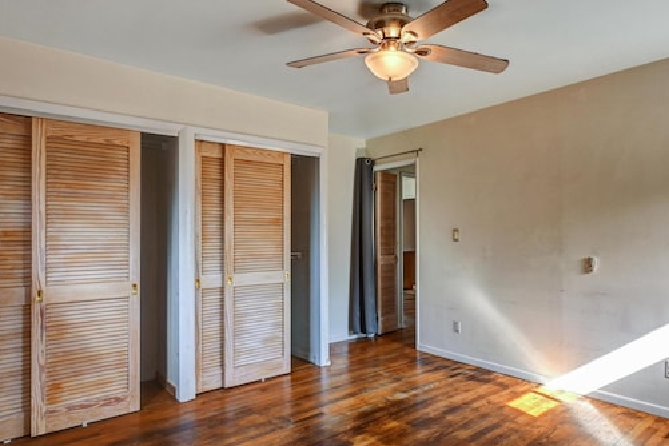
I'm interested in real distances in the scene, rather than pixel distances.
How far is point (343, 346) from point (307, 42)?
3.30 m

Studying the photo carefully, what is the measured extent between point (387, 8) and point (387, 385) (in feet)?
9.10

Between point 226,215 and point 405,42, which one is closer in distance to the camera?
point 405,42

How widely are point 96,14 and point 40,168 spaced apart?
1.05 metres

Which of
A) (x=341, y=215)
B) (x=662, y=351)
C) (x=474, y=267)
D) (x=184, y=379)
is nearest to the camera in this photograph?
(x=662, y=351)

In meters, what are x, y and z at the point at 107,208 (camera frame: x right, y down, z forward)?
(-1.54, -0.09, 2.99)

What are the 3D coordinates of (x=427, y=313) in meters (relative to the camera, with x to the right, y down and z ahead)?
(1.01, 0.97, 4.41)

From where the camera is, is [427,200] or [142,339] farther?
[427,200]

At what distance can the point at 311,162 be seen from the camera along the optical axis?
13.5 feet

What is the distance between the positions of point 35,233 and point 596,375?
13.2ft

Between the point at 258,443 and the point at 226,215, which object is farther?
the point at 226,215

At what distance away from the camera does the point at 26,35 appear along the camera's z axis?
2.62 metres

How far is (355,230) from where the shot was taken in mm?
5048

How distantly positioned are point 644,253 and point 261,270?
295 cm

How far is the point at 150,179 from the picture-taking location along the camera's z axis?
383cm

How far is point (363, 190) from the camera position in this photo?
5027 mm

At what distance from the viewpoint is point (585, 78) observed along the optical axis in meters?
3.07

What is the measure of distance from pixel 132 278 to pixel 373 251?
275 centimetres

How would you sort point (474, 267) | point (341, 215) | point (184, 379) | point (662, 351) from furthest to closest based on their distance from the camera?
1. point (341, 215)
2. point (474, 267)
3. point (184, 379)
4. point (662, 351)

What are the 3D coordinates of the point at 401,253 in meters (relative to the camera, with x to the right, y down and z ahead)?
(0.89, 0.40, 5.48)

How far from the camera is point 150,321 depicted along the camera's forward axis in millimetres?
3809

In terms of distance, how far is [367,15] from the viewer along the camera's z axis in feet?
7.49

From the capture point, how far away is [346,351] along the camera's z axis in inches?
177
